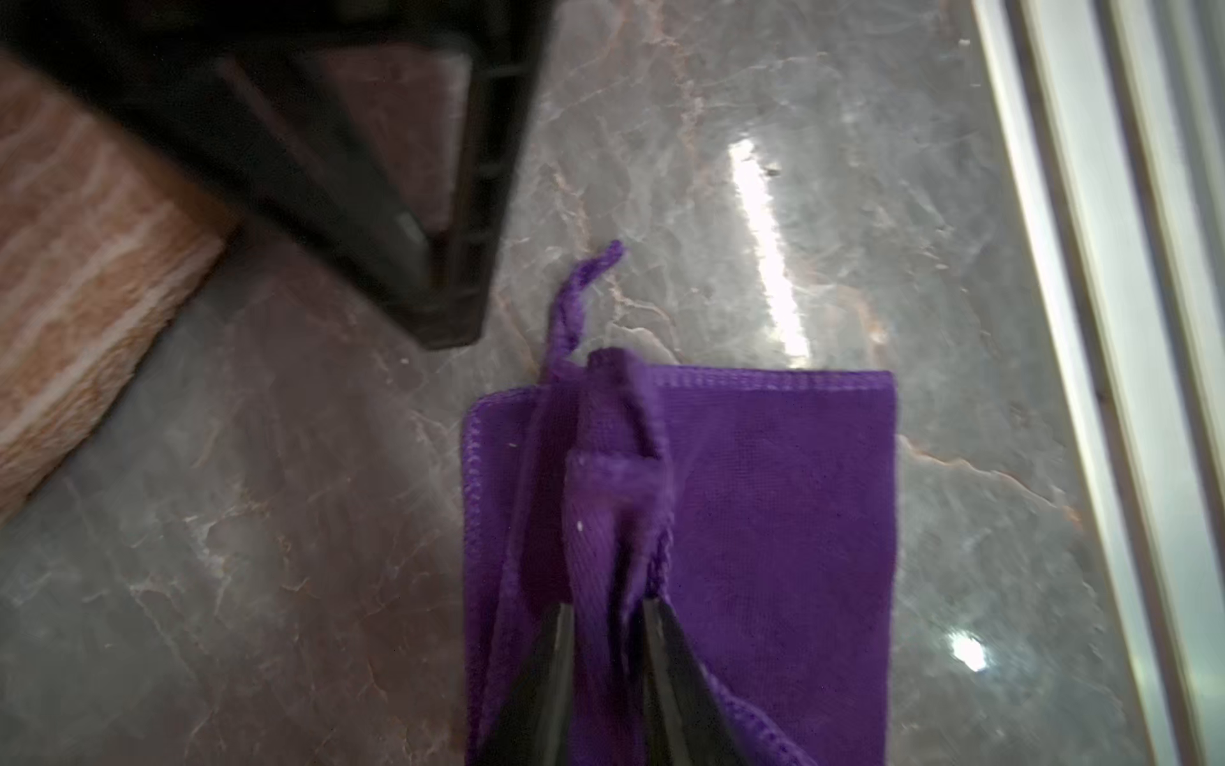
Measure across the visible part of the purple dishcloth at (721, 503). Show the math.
Real size ≈ 15.5 cm
Endpoints: (465, 503), (894, 503)
Size in the image = 894 − 465 = 429 px
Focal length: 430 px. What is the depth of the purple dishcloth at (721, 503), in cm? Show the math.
Depth = focal length × real size ÷ size in the image = 430 × 15.5 ÷ 429 = 15.5 cm
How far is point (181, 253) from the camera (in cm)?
13.7
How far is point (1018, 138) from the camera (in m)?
0.152
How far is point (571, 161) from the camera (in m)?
0.152
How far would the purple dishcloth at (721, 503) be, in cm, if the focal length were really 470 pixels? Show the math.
Depth = focal length × real size ÷ size in the image = 470 × 15.5 ÷ 429 = 17.0 cm
